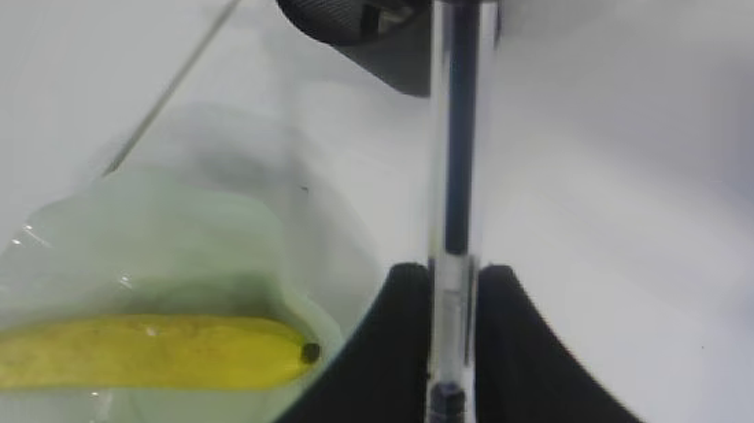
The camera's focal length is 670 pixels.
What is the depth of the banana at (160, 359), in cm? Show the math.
True size ≈ 3.6 cm
Edges: (160, 315), (160, 386)
Size in the image = 386 - 315 = 71 px
Distance from the camera = focal length × true size / size in the image = 670 × 3.6 / 71 = 34.0 cm
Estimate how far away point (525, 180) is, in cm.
35.0
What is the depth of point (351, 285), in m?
0.367
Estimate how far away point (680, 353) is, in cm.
31.6
